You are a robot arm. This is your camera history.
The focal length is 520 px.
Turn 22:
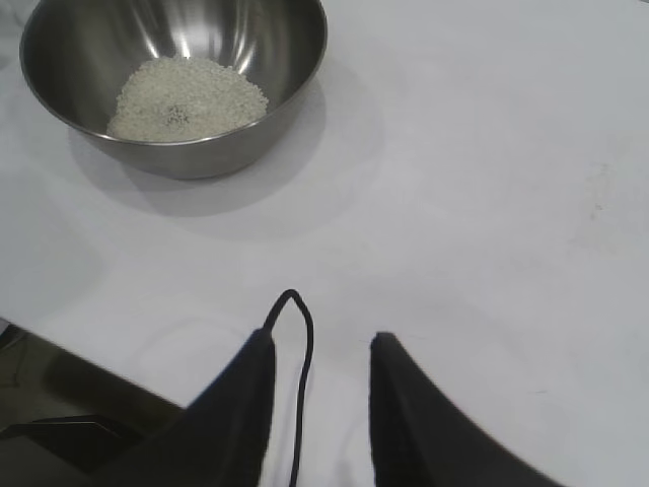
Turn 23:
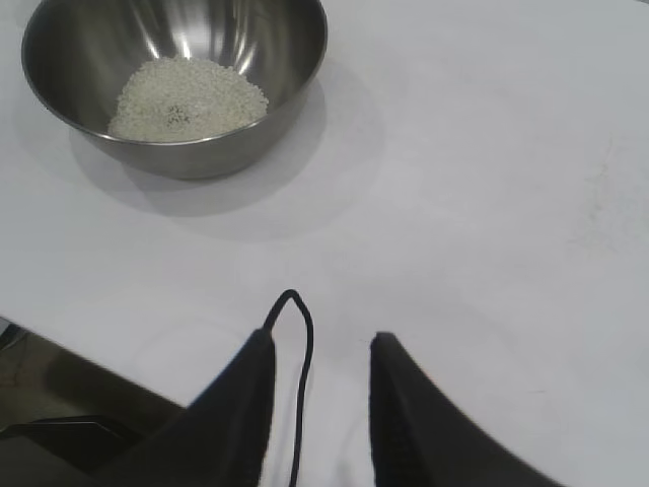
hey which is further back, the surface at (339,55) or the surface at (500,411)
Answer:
The surface at (339,55)
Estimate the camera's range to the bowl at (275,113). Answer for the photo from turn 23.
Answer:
10.8 inches
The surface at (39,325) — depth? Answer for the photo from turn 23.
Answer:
11.0 inches
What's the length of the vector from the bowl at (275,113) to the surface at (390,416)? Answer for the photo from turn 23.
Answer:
8.1 inches
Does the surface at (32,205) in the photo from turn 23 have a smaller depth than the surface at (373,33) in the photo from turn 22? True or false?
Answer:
True
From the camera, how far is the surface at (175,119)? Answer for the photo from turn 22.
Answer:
13.5 inches
